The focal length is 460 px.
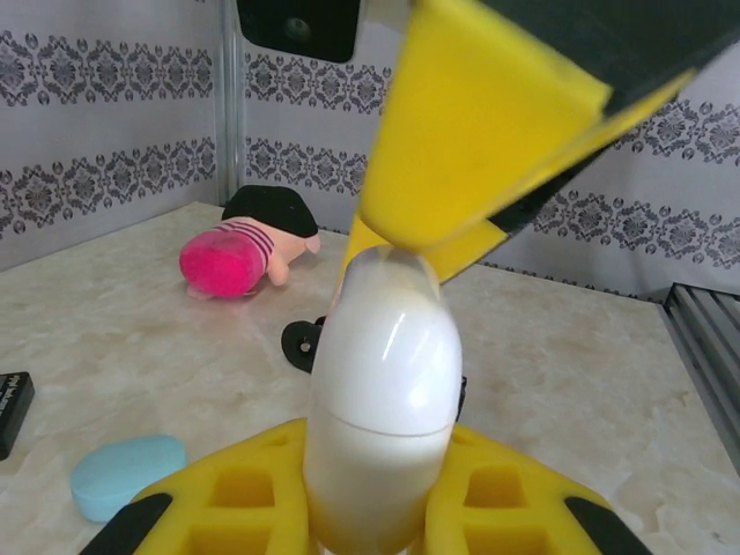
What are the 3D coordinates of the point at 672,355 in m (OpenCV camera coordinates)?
(0.319, 0.076, 0.463)

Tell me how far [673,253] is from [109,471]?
700mm

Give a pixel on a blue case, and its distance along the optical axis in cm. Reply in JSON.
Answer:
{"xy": [125, 474], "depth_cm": 25.0}

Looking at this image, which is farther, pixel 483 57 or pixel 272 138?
pixel 272 138

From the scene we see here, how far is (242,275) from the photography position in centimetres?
46.1

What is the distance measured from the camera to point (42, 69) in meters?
0.49

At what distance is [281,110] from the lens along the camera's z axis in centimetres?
75.5

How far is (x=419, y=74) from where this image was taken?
68 mm

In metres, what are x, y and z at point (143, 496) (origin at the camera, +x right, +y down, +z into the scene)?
(-0.030, 0.030, 0.062)

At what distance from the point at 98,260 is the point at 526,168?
581mm

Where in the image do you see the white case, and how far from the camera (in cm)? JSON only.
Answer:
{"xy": [387, 405], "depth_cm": 5.7}

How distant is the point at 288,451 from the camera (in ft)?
0.24

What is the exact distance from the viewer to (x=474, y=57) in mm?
64

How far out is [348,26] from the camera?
0.15m

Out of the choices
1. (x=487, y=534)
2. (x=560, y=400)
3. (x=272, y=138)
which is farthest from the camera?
(x=272, y=138)

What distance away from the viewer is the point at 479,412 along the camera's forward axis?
0.36 m

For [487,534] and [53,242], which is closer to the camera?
[487,534]
